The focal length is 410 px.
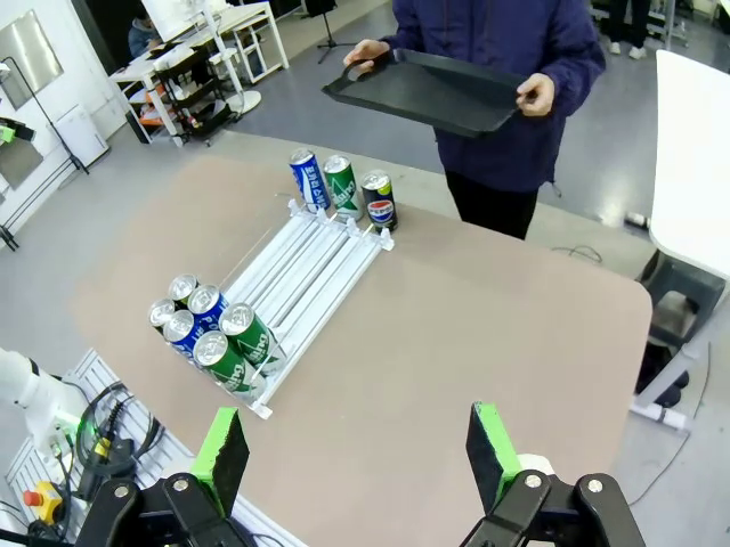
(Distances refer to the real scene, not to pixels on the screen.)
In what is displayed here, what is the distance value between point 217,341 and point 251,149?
8.028ft

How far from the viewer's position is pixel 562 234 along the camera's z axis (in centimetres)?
178.4

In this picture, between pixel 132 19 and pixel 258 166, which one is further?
pixel 132 19

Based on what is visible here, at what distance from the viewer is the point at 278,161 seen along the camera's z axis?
2.513 metres

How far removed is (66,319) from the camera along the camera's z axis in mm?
2108

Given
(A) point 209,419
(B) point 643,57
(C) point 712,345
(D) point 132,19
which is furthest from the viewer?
(D) point 132,19

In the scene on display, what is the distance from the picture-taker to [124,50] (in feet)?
10.394

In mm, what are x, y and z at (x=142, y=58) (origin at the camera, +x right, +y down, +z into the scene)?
(-1907, -1923, 2803)

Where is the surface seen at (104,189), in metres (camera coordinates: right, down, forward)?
(-2.186, -0.792, 2.932)

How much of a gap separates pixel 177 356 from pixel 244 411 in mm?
191

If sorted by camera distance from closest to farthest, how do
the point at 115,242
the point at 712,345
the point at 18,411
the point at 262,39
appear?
the point at 115,242 < the point at 712,345 < the point at 18,411 < the point at 262,39

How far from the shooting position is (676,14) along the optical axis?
2.784 meters

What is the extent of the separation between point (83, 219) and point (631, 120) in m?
4.089

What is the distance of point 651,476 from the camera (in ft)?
3.662

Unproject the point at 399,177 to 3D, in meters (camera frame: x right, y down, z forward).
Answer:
(0.184, -0.587, 2.221)

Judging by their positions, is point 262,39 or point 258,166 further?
point 262,39

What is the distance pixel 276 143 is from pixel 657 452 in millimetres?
2738

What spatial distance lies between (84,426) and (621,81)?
370.5cm

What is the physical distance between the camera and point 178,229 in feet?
3.013

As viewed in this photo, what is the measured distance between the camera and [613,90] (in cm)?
246.6

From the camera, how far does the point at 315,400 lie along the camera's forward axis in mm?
600

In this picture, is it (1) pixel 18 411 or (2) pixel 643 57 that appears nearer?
(1) pixel 18 411

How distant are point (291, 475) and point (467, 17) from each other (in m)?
0.816
